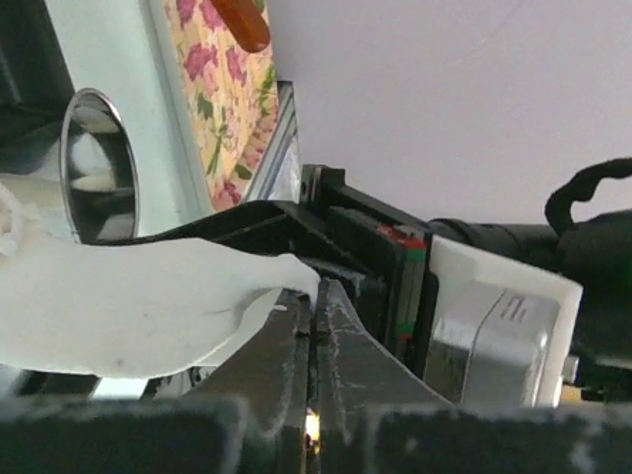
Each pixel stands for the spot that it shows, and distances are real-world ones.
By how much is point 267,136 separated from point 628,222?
523mm

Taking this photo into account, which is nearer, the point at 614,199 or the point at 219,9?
the point at 219,9

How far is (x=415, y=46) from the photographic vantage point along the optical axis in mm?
735

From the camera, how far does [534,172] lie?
0.834 metres

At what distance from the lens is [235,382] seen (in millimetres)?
84

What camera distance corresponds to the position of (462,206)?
2.981 feet

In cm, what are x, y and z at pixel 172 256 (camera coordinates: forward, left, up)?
(14.4, 3.4, -0.4)

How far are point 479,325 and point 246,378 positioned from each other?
6.4 cm

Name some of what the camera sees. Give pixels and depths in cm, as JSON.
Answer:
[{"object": "dough", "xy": [71, 295], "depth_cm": 13.9}]

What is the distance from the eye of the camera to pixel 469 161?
0.845 metres

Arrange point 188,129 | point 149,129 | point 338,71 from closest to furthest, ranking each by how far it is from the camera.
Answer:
point 149,129, point 188,129, point 338,71

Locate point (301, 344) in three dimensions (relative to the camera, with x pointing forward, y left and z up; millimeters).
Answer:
(102, 2, -18)

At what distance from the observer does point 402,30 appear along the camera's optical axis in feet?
2.374

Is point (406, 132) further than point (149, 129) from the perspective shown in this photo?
Yes

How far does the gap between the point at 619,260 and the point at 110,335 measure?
0.154 m

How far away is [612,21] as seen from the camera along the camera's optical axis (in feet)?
2.168

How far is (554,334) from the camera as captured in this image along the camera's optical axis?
0.441ft

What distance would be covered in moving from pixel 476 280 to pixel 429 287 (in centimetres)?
2.1
